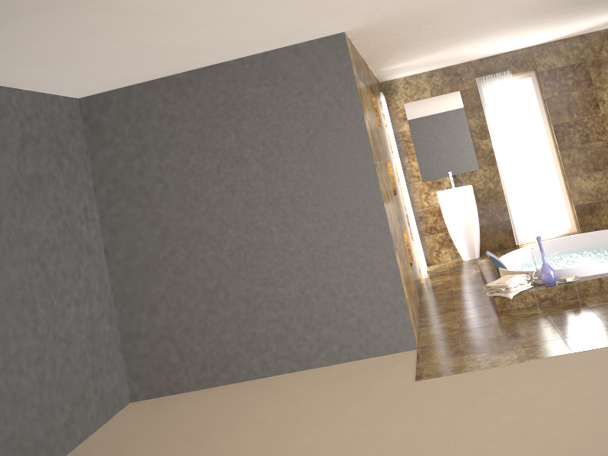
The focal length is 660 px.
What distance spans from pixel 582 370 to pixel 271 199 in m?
2.51

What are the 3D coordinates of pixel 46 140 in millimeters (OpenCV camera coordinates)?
(-1940, -657, 5045)

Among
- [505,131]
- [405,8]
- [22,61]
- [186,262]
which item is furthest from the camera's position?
[505,131]

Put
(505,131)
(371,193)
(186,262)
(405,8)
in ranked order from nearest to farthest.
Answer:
(405,8)
(371,193)
(186,262)
(505,131)

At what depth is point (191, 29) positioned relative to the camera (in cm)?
410

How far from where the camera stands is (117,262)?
566cm

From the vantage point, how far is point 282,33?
473 cm

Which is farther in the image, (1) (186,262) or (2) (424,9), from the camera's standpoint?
(1) (186,262)

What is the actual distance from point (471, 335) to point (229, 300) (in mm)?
1889

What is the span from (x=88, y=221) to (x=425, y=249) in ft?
15.9

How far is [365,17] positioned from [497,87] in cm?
434

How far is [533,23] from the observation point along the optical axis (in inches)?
261

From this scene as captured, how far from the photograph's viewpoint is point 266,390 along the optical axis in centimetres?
519

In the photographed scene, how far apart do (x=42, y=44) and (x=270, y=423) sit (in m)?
2.68

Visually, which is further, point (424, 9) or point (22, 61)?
point (424, 9)

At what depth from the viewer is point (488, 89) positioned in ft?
28.2

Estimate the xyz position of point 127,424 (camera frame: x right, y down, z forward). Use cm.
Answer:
(-125, 136, 518)

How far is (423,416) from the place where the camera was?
397cm

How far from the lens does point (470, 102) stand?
28.4ft

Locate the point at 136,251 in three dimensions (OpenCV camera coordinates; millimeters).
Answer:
(-1363, 171, 5624)

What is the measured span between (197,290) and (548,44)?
573cm

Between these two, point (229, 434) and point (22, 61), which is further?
point (229, 434)

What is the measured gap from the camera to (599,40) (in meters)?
8.26
